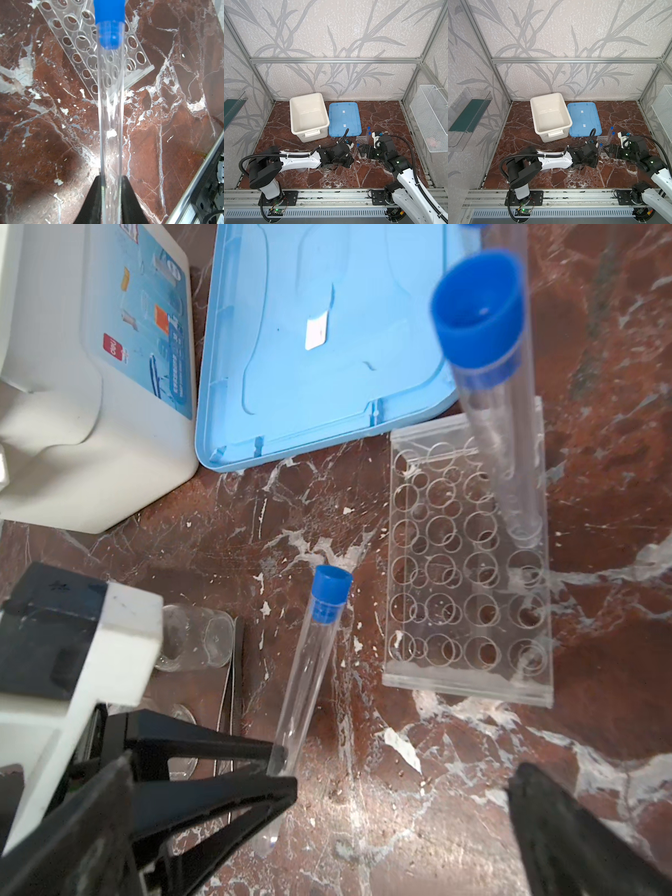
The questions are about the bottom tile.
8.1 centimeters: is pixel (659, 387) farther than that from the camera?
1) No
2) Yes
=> 2) Yes
